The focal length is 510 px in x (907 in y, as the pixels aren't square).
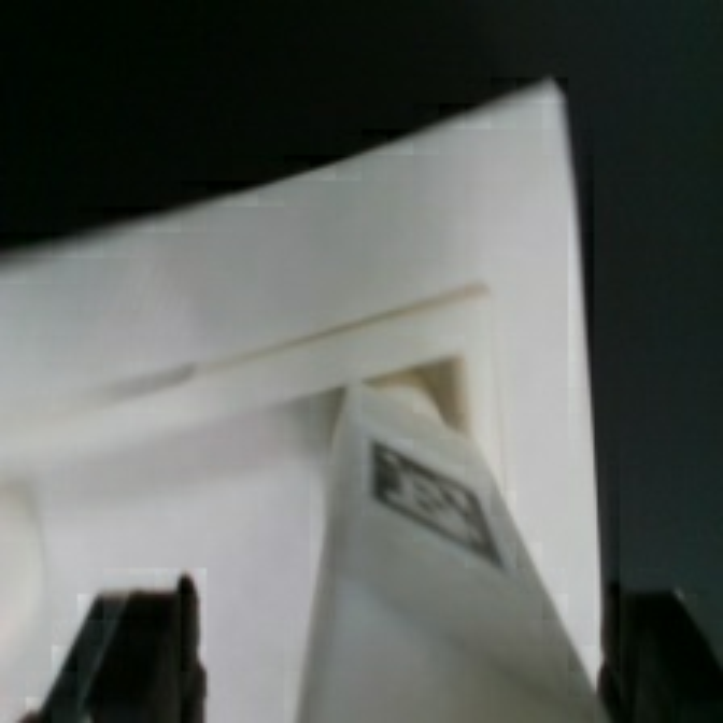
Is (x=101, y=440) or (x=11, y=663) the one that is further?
(x=11, y=663)

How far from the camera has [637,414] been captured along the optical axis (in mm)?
145

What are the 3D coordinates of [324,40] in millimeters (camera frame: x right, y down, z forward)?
(-11, -48, 137)

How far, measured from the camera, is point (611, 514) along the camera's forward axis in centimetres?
14.7

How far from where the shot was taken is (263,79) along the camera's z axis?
137mm

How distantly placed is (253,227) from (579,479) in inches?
3.16

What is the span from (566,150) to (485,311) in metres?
0.03

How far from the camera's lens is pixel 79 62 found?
0.14 m

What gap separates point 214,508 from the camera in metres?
0.14

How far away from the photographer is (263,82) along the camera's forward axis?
13.7 cm

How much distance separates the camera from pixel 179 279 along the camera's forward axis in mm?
112

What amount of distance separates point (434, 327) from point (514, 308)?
0.060 ft

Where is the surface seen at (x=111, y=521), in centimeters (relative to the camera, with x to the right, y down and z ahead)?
(-7.0, 2.6, 14.0)

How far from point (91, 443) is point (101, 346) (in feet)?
0.04

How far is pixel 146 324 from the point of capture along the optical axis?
11.3 cm

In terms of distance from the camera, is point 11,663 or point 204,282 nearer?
point 204,282

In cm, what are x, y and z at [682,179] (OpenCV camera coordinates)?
(8.7, -2.7, 14.1)

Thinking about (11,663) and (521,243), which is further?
(11,663)

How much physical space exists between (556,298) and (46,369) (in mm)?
114

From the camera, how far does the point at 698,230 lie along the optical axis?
142mm

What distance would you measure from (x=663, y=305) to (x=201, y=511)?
0.13 metres
